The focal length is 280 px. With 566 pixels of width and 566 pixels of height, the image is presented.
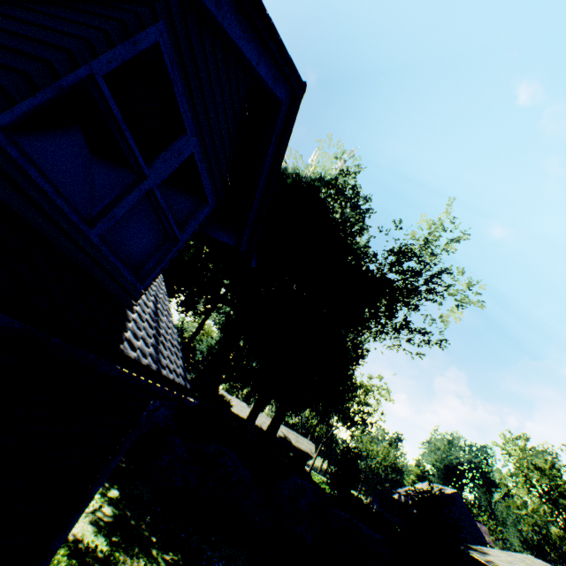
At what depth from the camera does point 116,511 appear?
776 cm

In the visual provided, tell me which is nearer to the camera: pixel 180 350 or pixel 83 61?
pixel 83 61

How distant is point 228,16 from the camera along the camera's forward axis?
2045 mm

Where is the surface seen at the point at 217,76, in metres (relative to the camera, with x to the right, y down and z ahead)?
(-0.68, -2.12, 2.91)

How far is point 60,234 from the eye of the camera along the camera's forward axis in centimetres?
213

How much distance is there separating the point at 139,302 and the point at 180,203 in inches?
56.7

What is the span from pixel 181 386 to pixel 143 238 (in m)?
2.21

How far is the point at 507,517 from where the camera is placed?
76.1m

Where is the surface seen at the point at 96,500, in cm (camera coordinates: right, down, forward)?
(-508, 592, 772)

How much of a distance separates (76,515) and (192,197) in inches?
164

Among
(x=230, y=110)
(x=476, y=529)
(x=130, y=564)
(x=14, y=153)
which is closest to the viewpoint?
(x=14, y=153)

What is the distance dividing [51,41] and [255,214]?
243 cm

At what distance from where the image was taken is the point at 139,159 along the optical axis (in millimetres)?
2477

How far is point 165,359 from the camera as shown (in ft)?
12.6

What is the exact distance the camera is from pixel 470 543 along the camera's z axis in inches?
1737

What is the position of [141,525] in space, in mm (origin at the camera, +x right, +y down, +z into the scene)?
(-3866, 6611, 7707)

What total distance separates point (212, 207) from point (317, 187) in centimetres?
2330

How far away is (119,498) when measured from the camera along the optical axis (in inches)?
331

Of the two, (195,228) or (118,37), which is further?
(195,228)

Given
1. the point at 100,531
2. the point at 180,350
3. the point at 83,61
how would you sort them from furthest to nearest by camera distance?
the point at 100,531, the point at 180,350, the point at 83,61

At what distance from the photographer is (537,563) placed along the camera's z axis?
23.6m

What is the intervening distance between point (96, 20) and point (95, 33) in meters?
0.19

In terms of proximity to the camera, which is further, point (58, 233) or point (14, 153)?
point (58, 233)
